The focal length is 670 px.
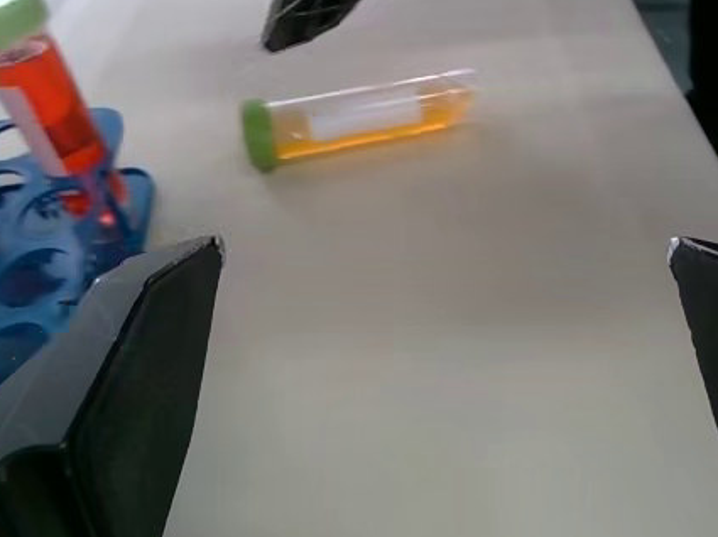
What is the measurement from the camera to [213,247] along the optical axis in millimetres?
99

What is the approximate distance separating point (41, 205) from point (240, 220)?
8.6 centimetres

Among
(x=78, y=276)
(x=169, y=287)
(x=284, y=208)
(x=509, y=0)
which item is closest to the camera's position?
(x=169, y=287)

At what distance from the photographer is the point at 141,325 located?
74mm

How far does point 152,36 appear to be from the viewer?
455mm

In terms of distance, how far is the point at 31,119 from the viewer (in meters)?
0.264

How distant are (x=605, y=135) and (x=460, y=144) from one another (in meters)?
0.074

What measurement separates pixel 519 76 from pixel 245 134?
0.160 metres

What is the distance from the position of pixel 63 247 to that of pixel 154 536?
21.0 cm

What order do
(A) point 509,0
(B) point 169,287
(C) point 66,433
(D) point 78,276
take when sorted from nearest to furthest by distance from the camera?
(C) point 66,433 < (B) point 169,287 < (D) point 78,276 < (A) point 509,0

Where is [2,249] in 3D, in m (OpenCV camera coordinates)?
(-0.137, -0.008, 0.263)

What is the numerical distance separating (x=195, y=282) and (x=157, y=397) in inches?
0.73

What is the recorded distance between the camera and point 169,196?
34.2 centimetres

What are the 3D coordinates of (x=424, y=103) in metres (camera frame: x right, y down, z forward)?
(0.033, -0.083, 0.329)

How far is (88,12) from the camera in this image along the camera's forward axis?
49.3 cm

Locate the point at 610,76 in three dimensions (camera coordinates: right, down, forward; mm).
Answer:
(142, -108, 362)

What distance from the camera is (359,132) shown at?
0.328 m

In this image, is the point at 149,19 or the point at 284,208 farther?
the point at 149,19

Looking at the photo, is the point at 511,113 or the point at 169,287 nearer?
the point at 169,287

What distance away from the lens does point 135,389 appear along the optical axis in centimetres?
7.2

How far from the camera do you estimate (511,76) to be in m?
0.373

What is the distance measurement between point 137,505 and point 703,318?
77 millimetres
